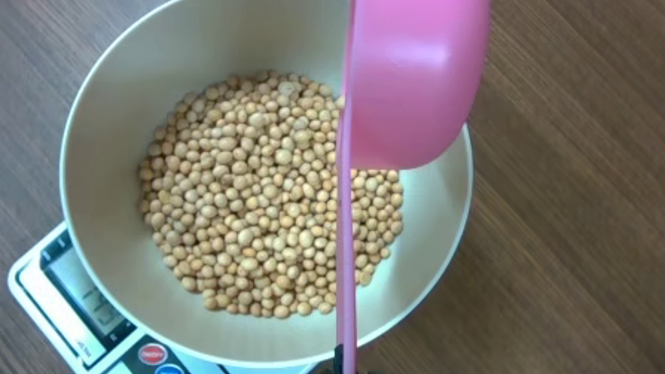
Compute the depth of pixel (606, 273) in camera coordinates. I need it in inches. About 11.7 inches.
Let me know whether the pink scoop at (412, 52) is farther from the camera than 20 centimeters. Nope.
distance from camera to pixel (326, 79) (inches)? About 10.4 inches.
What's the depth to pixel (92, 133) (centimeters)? About 20.9 centimeters.
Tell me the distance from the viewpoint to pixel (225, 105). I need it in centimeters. About 24.8 centimeters.
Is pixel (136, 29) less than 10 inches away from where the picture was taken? Yep.
